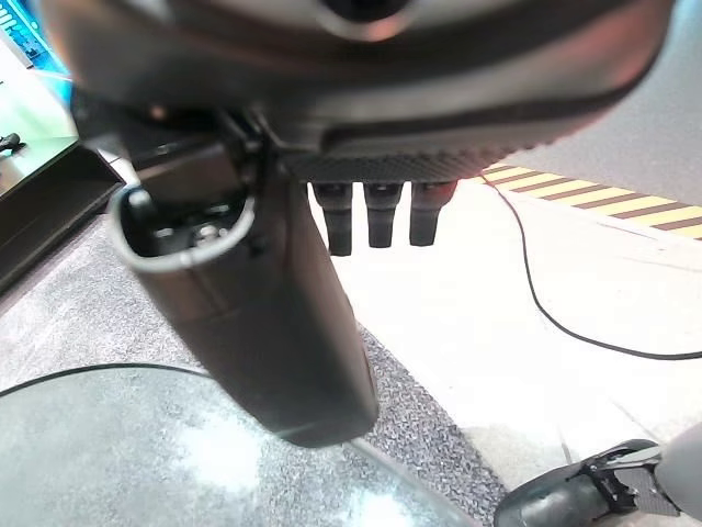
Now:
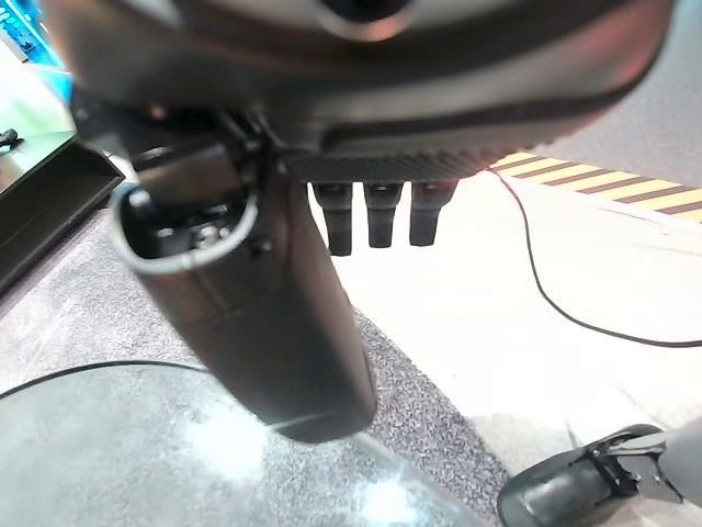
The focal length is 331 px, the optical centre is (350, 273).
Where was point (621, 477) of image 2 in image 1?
[618, 492]
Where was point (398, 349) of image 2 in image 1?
[395, 360]
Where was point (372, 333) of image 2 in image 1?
[369, 343]
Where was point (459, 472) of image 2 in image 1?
[455, 487]
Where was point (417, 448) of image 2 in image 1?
[413, 461]
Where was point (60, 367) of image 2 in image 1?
[53, 371]
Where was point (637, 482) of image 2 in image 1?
[635, 496]
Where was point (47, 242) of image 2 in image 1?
[45, 246]
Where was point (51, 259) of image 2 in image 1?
[48, 263]
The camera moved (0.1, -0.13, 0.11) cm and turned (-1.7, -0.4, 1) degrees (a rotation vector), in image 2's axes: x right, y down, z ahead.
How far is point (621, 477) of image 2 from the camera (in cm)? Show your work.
Same point in image 1: (618, 492)
Lens distortion: small
Corrected for the turn = (618, 492) rotated by (1.7, 0.4, -1) degrees = (620, 475)
Parallax in y = 475 - 477 = -2 px, too small to triangulate
Estimated depth ~ 37.7 cm
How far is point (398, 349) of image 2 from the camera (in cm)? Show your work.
Same point in image 1: (395, 360)
Lens distortion: small
Corrected for the turn = (395, 360) rotated by (1.7, 0.4, -1) degrees = (398, 349)
Parallax in x = 398 - 398 = 0 px, too small to triangulate
Estimated depth ~ 57.3 cm
